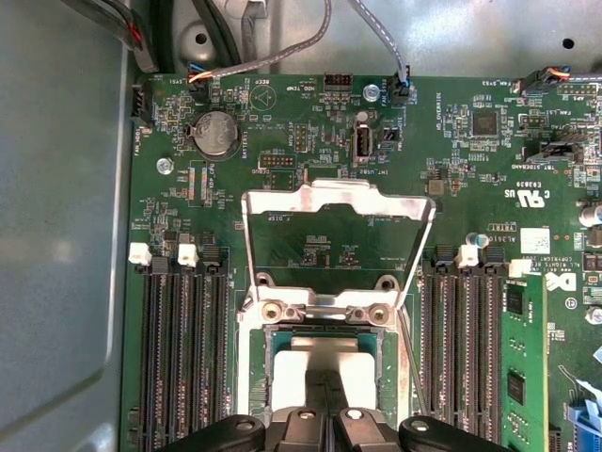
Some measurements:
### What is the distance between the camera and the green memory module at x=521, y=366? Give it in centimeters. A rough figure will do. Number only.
14

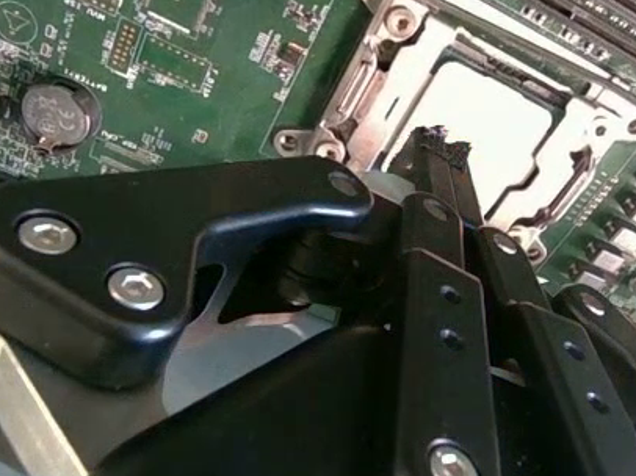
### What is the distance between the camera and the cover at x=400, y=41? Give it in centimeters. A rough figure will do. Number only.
17

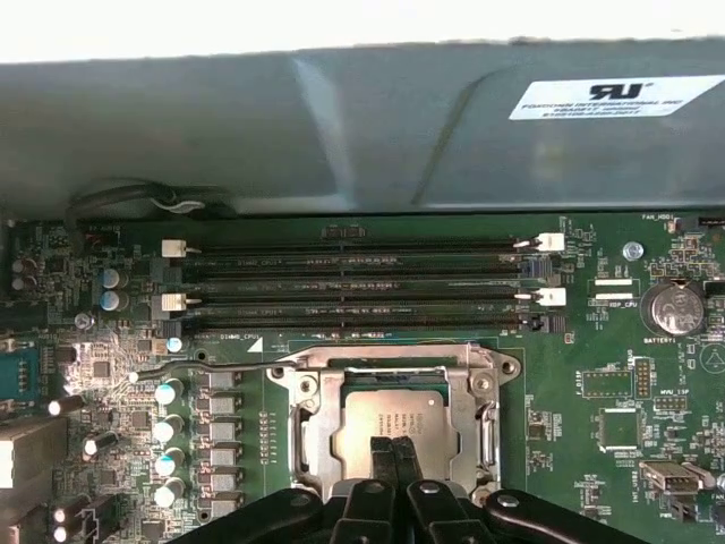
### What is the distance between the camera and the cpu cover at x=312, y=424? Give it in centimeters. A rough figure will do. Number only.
18

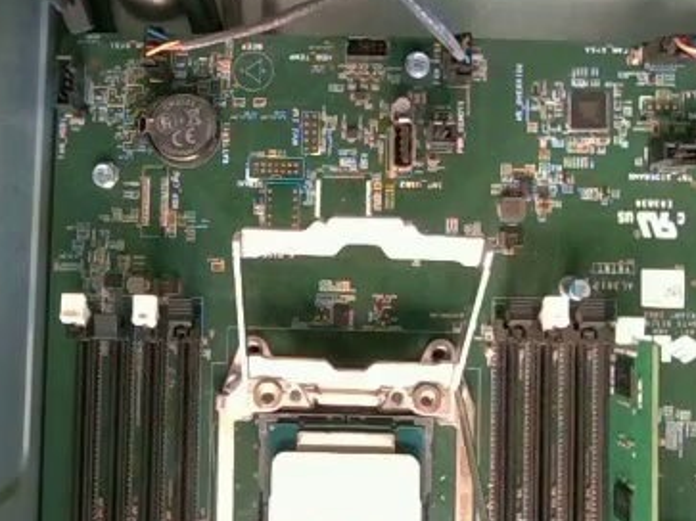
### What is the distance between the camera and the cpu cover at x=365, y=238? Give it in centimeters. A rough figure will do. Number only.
18

